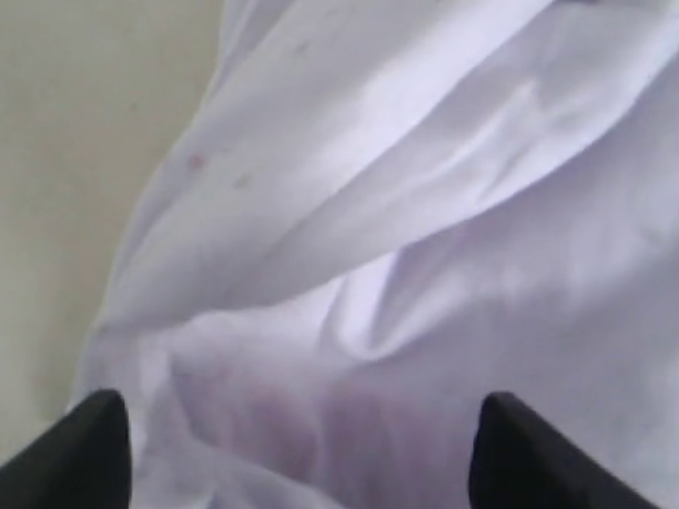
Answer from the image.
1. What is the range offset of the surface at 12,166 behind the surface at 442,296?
16.0 centimeters.
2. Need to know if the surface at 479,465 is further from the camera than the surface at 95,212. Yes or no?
No.
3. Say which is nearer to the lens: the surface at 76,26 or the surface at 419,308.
The surface at 419,308.
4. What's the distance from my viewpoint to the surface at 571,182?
16.5 centimeters.
